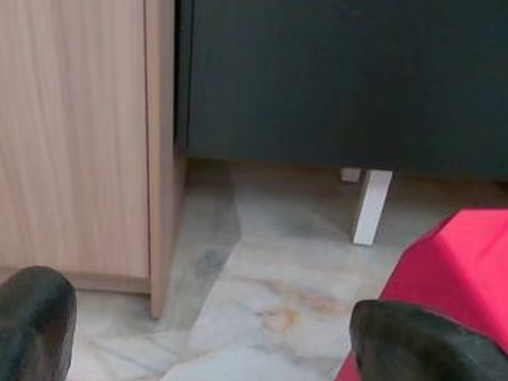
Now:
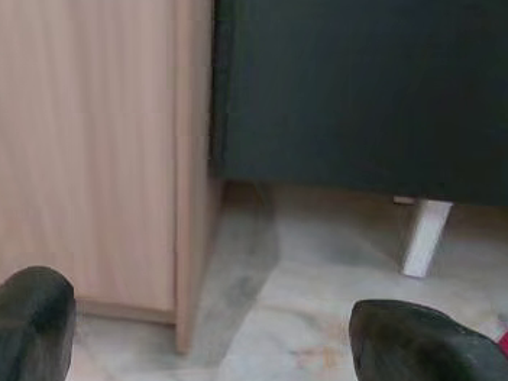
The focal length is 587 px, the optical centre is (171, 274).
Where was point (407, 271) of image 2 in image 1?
[356, 240]
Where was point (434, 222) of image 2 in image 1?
[377, 198]
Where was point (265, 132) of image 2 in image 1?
[225, 112]
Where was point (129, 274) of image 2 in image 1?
[106, 244]
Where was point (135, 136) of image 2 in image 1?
[110, 113]
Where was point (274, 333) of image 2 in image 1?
[239, 299]
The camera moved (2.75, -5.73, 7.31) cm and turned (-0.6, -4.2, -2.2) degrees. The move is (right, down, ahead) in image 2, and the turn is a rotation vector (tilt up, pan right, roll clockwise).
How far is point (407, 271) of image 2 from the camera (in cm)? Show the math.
In image 1: (356, 240)
Lens distortion: small
Without the rotation = (356, 240) rotated by (0.6, 4.2, 2.2) degrees = (406, 241)
Shift in y = 241 - 271 = -30 px
Pixels from centre = 241 - 274 = -33 px
Depth = (focal length * move down - pixels from centre * move ahead) / shift = (587 * (-5.73) - (-33) * 7.31) / (-30) = (-3363.51 - (-241.23)) / (-30) = -3122.28 / (-30) = 104.1 cm
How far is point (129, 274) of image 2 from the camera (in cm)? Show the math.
In image 1: (106, 244)
Lens distortion: small
Without the rotation = (106, 244) rotated by (0.6, 4.2, 2.2) degrees = (151, 236)
Shift in y = 236 - 274 = -38 px
Pixels from centre = 236 - 274 = -38 px
Depth = (focal length * move down - pixels from centre * move ahead) / shift = (587 * (-5.73) - (-38) * 7.31) / (-38) = (-3363.51 - (-277.78)) / (-38) = -3085.73 / (-38) = 81.2 cm
